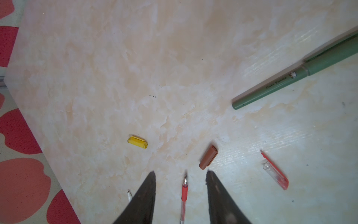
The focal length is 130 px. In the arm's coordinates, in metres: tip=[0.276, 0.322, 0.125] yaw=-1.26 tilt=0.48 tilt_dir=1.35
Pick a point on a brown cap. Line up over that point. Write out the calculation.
Brown cap: pixel (208, 156)
Going straight down, the gripper lands at: (208, 124)
Offset right in the picture ≈ 0.004 m
Offset up in the picture ≈ -0.045 m
Picture right, in the arm's axes = (cos(yaw), sin(yaw)) = (cos(-1.26), sin(-1.26)) = (0.306, -0.952)
Picture up, in the arm's axes = (-sin(yaw), cos(yaw)) = (0.952, 0.306)
Move = offset right × picture right + offset up × picture up = 0.004 × (0.306, -0.952) + (-0.045) × (0.952, 0.306) = (-0.042, -0.018) m
Target = tip + move = (0.276, 0.322) + (-0.042, -0.018) = (0.234, 0.304) m
Distance to move = √((-0.042)² + (-0.018)²) = 0.046 m
Lined up already (within 0.02 m)? 0.046 ≥ 0.02, so no
